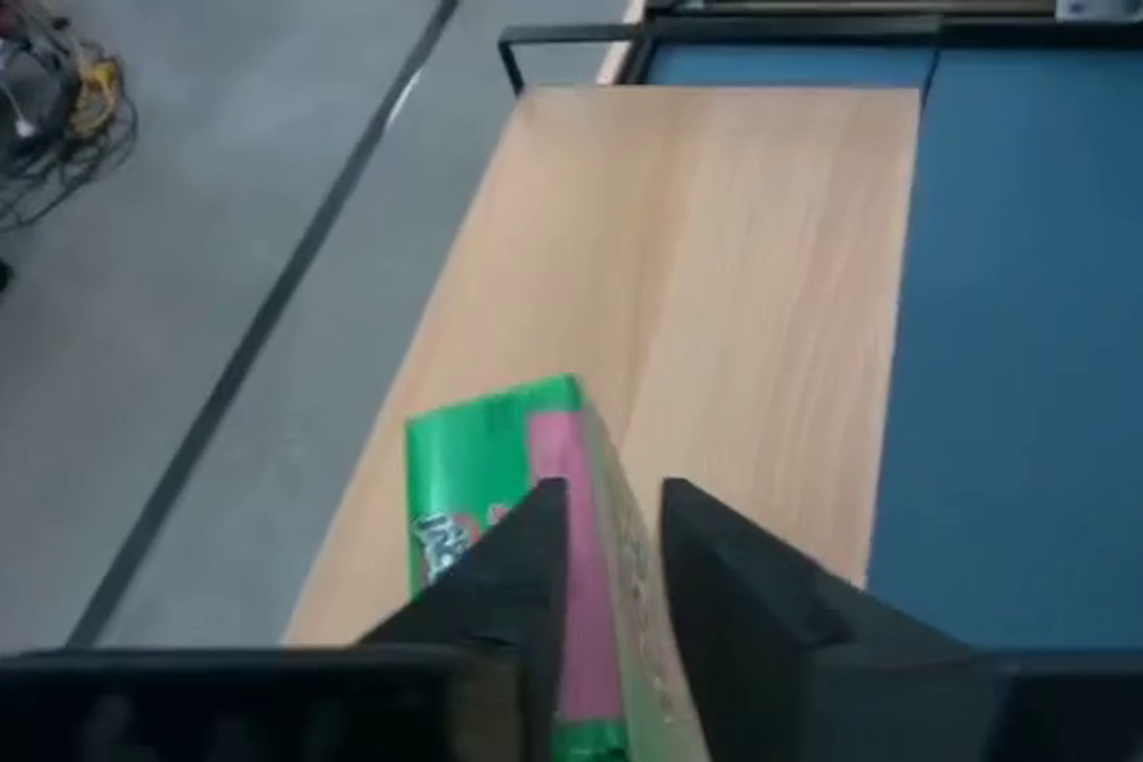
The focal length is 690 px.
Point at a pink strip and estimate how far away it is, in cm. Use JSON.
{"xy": [591, 678], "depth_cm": 10.0}
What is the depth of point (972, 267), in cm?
40.7
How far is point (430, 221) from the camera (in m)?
1.72
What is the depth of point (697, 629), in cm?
8.2
